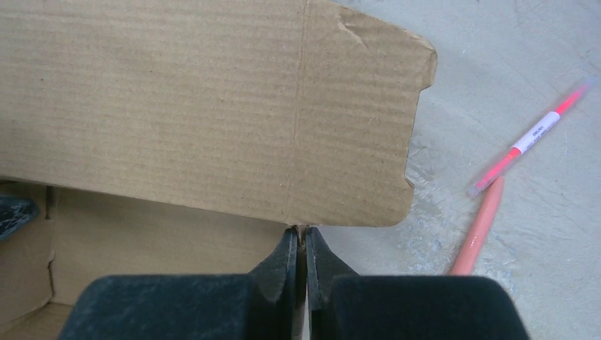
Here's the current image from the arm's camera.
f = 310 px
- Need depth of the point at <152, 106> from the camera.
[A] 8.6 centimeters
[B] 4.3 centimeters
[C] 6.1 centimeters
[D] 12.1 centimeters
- D
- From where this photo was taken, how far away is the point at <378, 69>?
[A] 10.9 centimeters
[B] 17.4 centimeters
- A
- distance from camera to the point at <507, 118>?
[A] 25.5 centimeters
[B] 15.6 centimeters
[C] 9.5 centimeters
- A
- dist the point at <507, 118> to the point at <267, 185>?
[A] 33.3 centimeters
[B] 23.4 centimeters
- B
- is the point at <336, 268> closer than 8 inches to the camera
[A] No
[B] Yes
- B
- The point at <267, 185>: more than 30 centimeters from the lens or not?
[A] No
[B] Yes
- A
